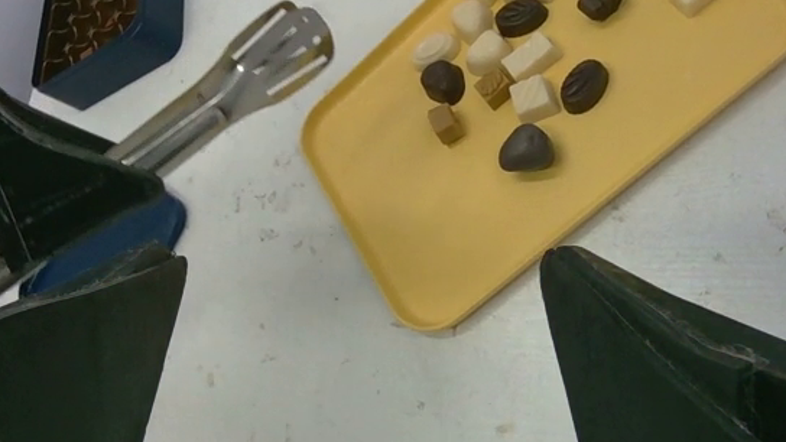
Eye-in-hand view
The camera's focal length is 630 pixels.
(1) Would shifting the gripper slightly leftward, as seen by the camera, bring it nearer to the cream cube at pixel (x=535, y=54)?
Solution: no
(2) Which way should the wrist camera pan, right or left, to bring the cream cube at pixel (x=535, y=54) to the middle of the image?
Solution: right
